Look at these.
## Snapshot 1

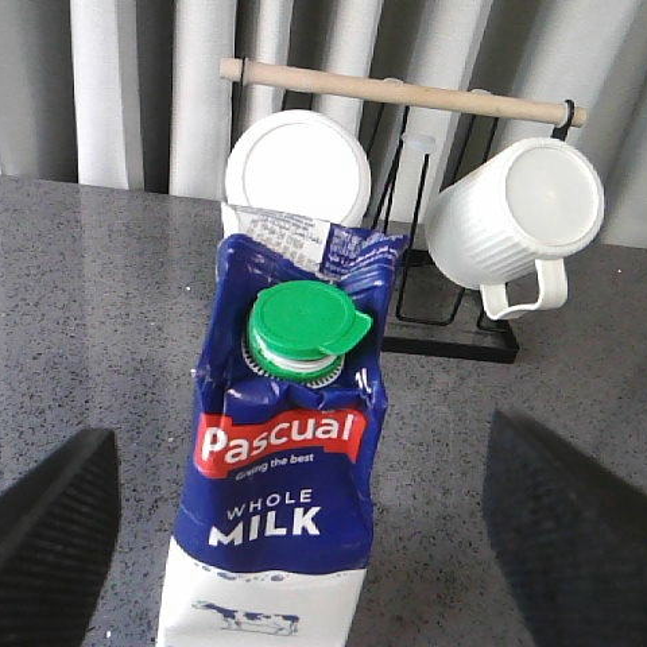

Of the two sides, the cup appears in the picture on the right.
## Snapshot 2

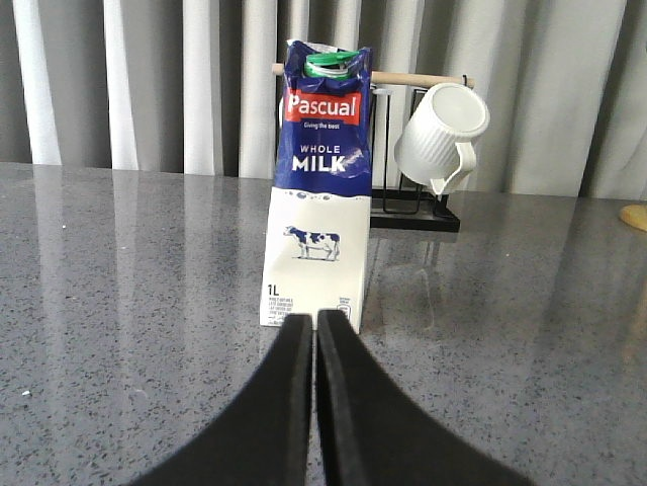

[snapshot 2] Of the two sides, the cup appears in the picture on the right.
